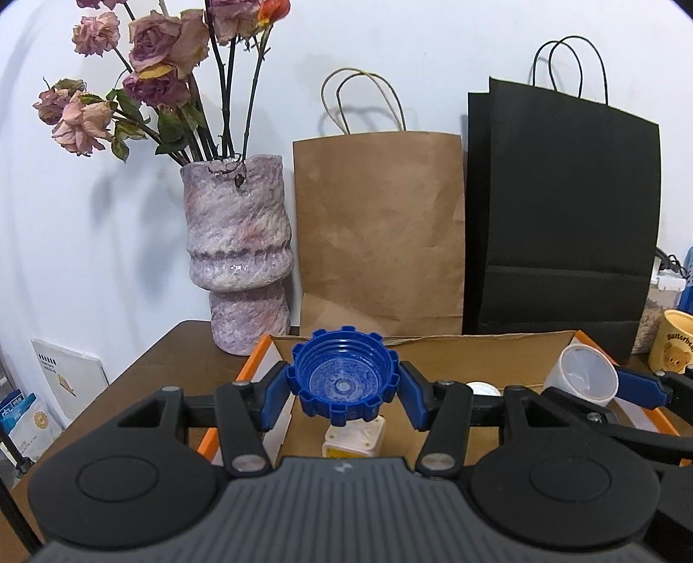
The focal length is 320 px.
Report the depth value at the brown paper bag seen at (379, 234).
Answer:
The brown paper bag seen at (379, 234) sits about 376 millimetres away.
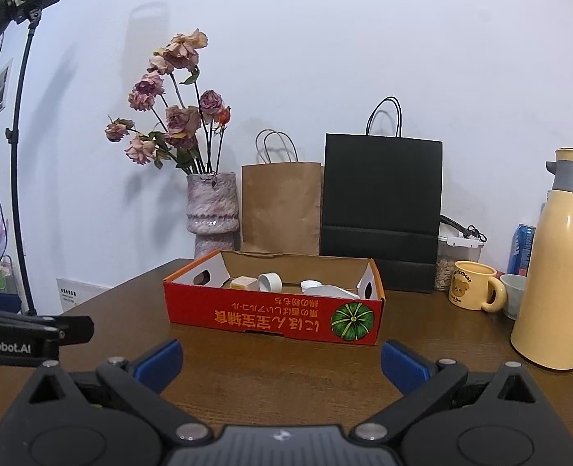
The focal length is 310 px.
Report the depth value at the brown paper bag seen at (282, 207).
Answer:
The brown paper bag seen at (282, 207) sits about 743 millimetres away.
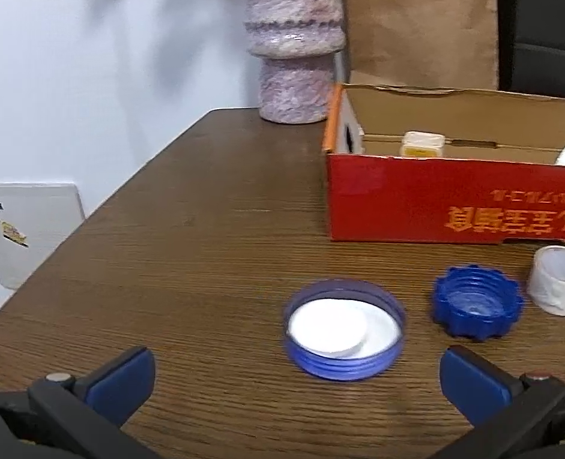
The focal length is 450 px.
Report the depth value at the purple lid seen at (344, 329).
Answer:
The purple lid seen at (344, 329) sits about 233 millimetres away.
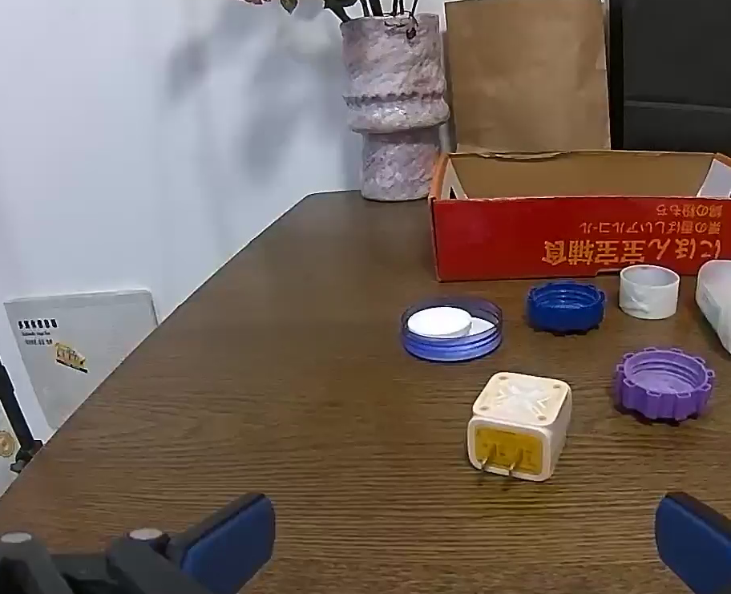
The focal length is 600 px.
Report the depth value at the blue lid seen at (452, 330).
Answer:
The blue lid seen at (452, 330) sits about 380 millimetres away.
